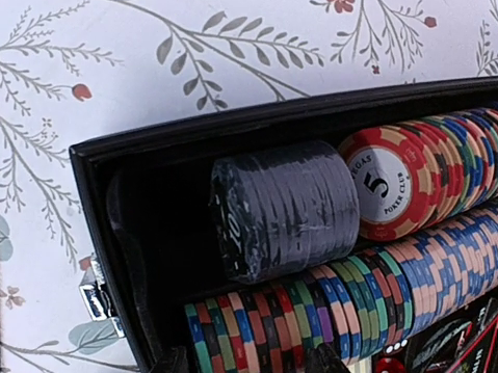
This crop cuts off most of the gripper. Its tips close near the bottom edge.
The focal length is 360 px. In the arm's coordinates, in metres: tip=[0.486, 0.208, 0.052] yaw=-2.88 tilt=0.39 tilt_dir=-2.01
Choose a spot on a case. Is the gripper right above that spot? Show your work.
Case: at (142, 179)
Where the gripper would land: (247, 360)
Offset right in the image ≈ -0.024 m
Offset up in the image ≈ 0.053 m
Image right, in the arm's axes = (cos(yaw), sin(yaw)) = (cos(-2.88), sin(-2.88)) = (-0.966, -0.259)
Image up, in the arm's axes = (-sin(yaw), cos(yaw)) = (0.259, -0.966)
Move = offset right × image right + offset up × image up = -0.024 × (-0.966, -0.259) + 0.053 × (0.259, -0.966) = (0.037, -0.045) m
New position = tip + move = (0.486, 0.208) + (0.037, -0.045) = (0.523, 0.163) m
Length of the move = √(0.037² + (-0.045)²) = 0.058 m
Lined up (within 0.02 m)? 0.058 ≥ 0.02, so no
